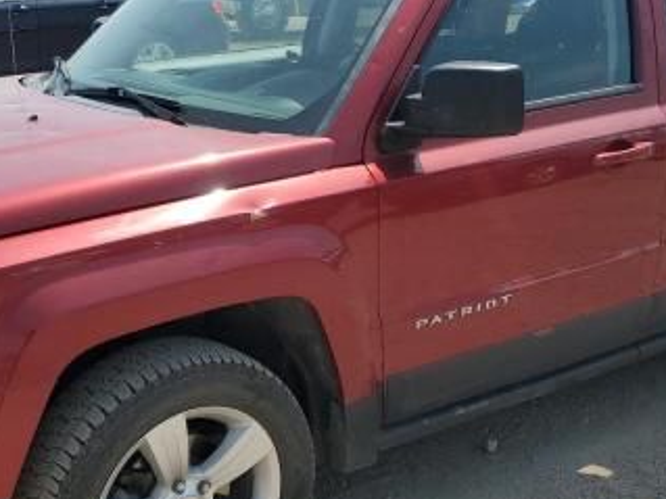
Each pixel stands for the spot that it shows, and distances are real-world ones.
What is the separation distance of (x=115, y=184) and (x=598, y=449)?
2.25m

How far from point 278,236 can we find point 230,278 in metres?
0.18

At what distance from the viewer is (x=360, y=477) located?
3.83 meters

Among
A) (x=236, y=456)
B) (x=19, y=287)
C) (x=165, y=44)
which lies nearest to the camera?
(x=19, y=287)

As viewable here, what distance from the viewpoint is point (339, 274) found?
2901 mm

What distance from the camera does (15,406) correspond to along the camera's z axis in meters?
2.41

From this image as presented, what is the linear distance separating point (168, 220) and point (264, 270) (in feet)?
0.92

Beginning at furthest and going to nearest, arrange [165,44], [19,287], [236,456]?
[165,44], [236,456], [19,287]

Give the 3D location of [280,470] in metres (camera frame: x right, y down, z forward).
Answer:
(-0.14, 0.60, 2.95)

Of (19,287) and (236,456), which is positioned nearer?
(19,287)

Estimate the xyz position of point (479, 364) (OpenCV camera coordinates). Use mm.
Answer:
(445, 351, 3369)

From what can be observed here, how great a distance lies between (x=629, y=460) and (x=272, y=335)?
1.65 metres

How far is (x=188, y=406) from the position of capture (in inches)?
106

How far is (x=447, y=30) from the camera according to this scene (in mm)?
3192

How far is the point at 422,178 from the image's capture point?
305cm

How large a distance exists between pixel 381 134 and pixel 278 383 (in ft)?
2.39

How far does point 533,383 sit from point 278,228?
1.22 meters

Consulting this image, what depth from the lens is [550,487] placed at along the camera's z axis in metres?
3.79

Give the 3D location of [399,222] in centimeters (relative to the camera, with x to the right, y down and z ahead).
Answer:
(18, -7, 302)

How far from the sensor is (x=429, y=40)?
313cm

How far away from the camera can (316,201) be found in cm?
284

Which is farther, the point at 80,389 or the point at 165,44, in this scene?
the point at 165,44
